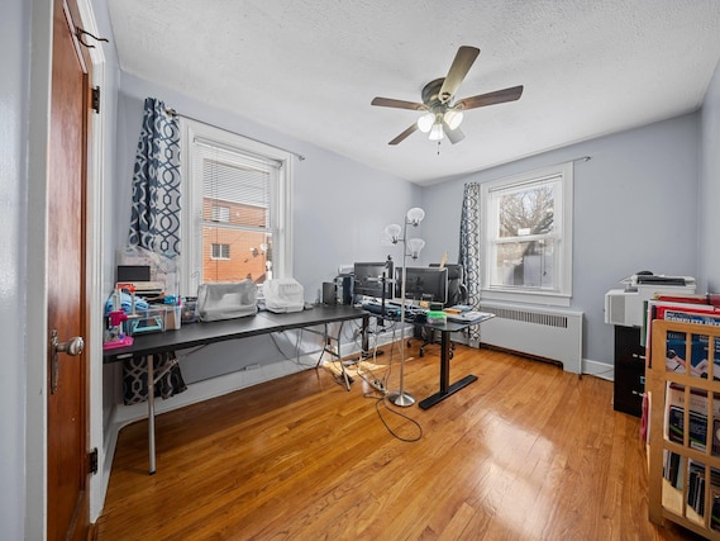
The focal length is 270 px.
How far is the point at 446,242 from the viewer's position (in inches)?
174

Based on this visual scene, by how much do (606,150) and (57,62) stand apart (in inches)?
165

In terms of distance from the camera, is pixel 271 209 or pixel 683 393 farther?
pixel 271 209

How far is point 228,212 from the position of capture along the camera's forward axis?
2602 mm

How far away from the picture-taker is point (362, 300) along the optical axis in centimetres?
315

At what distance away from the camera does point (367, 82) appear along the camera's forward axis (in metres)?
2.12

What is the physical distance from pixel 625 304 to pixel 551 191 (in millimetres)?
1712

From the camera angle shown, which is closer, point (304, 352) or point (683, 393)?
point (683, 393)

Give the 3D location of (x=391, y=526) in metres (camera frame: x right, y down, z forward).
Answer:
(0.14, 1.18, 1.27)

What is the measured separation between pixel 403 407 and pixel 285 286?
1.46 metres

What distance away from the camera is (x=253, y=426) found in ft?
6.43

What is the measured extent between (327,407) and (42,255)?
2.04 m

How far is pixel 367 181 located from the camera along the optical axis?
381 cm

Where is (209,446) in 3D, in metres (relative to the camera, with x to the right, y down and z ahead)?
(-0.98, 1.14, 1.74)

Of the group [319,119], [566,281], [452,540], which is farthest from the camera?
[566,281]

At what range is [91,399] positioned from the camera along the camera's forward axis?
1208mm

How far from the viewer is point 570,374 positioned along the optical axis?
305cm

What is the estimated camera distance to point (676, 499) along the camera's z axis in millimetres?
1369

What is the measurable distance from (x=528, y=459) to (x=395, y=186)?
11.6 ft

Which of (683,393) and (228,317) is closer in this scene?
(683,393)

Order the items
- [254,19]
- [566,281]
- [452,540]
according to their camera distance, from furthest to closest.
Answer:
1. [566,281]
2. [254,19]
3. [452,540]

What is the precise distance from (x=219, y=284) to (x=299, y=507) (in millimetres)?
1589

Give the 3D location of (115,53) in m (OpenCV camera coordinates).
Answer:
(-1.65, -1.46, 1.79)
